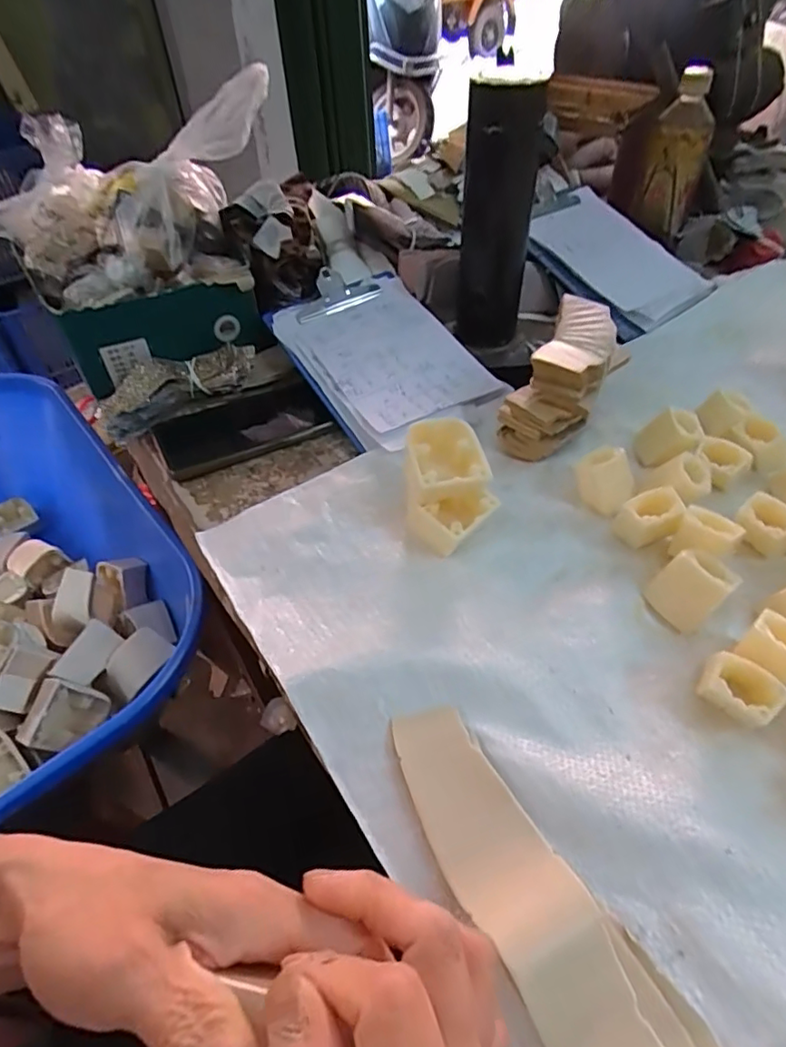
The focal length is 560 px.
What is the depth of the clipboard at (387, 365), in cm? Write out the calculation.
Opposite edges: (289, 307), (397, 451)
Physical span ≈ 16.9 cm
Span in the image = √((397 - 289)² + (451 - 307)²) = 180 px
Distance = focal length · physical span / span in the image = 560 · 16.9 / 180 = 52.6 cm
